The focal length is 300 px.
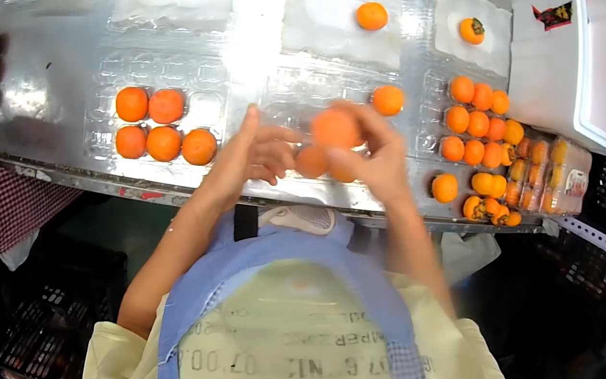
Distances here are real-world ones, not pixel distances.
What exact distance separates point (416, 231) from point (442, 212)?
249mm

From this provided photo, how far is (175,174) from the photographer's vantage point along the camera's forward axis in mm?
423

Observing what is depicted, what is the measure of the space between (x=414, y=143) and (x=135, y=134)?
447mm

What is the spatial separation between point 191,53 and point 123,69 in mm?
107

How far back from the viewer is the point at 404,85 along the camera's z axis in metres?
0.456

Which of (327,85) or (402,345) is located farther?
(327,85)

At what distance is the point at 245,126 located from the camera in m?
0.297

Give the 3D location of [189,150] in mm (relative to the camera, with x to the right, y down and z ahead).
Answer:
(-153, -51, 376)

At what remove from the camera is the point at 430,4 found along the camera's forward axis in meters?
0.416

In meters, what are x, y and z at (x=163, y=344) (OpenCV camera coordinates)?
(-0.107, 0.122, 0.189)

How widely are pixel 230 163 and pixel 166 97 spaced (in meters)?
0.158

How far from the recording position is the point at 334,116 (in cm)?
28.6

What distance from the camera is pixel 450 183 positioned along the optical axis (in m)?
0.488

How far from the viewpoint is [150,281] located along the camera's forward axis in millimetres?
300

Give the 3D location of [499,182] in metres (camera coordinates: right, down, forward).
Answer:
(0.406, -0.008, 0.516)

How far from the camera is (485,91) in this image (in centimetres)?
44.6

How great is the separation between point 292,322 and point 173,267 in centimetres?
16.6

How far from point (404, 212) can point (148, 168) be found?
368 mm

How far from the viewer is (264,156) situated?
36.4 cm
